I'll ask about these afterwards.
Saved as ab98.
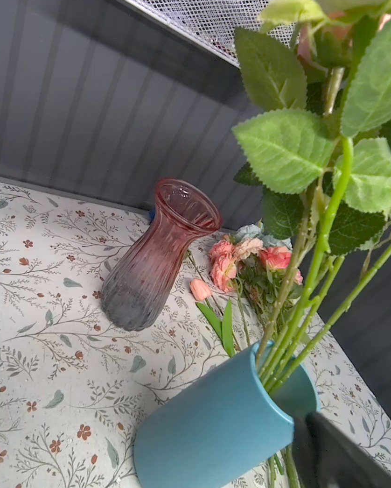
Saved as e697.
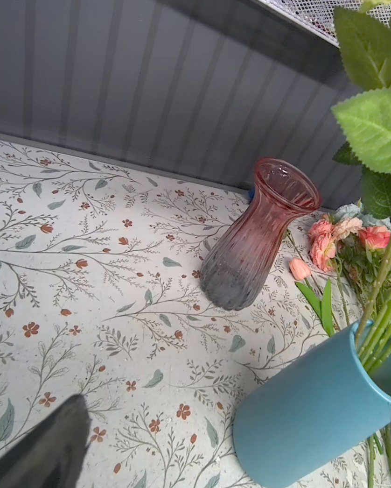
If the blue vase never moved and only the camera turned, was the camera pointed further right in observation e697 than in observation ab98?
No
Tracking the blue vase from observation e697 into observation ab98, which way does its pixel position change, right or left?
Left
